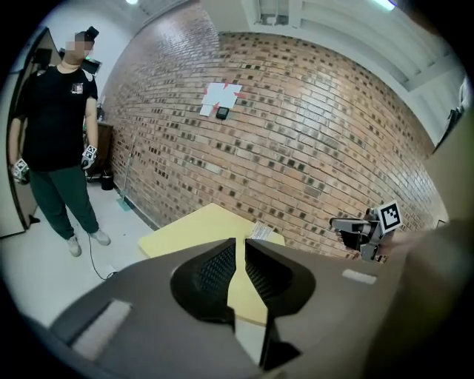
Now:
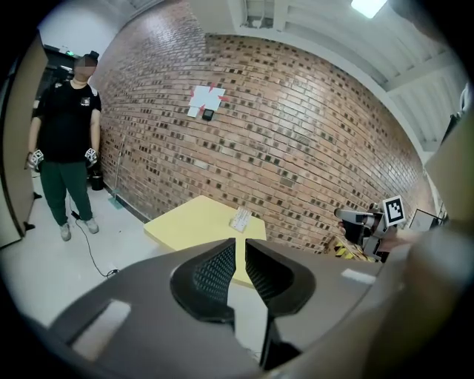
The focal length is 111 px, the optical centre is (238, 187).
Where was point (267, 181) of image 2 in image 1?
[290, 190]
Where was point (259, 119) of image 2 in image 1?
[281, 118]
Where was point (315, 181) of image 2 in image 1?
[344, 191]
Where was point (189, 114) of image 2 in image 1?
[201, 113]
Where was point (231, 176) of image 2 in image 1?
[247, 183]
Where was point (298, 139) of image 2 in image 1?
[326, 141]
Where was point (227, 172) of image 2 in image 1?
[242, 178]
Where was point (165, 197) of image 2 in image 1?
[173, 202]
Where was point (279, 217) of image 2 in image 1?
[301, 232]
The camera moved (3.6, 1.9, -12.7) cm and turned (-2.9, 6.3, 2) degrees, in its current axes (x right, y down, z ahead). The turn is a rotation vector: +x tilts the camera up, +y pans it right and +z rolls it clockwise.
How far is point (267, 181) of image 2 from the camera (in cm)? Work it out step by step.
Same point in image 1: (290, 190)
Lens distortion: small
With the camera's turn undone = (290, 190) rotated by (2.9, -6.3, -2) degrees = (276, 183)
Shift in x = 276 - 267 = 9 px, too small to triangulate
Depth ≈ 88.7 cm
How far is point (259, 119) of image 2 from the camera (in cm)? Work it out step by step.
Same point in image 1: (281, 118)
Lens distortion: too large to triangulate
Depth ≈ 79.5 cm
